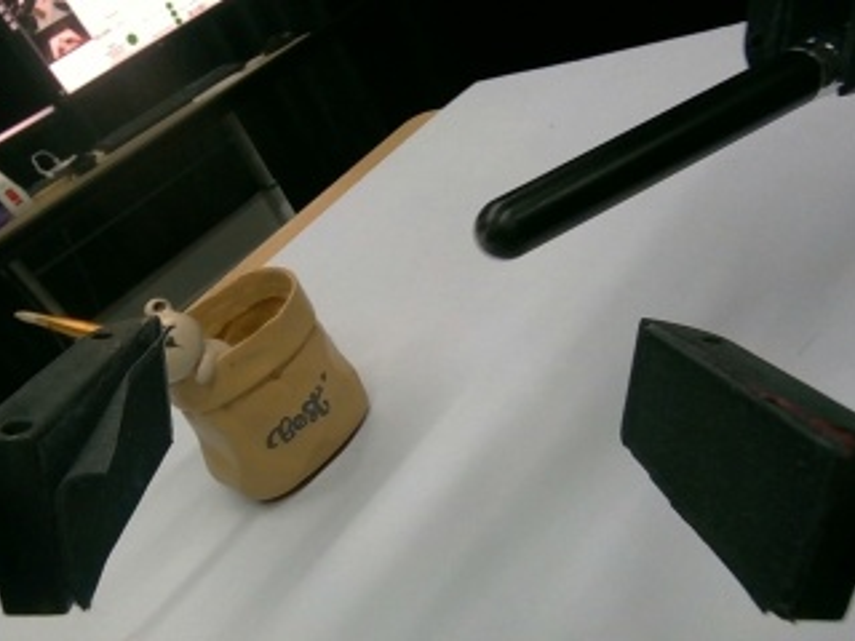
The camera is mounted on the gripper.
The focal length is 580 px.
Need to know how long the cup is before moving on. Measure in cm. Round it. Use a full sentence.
The maximum extent of the cup is roughly 10 centimeters.
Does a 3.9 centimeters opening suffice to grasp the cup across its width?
nope
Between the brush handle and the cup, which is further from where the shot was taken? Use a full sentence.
Between the cup and the brush handle, the object deeper in the scene is the cup.
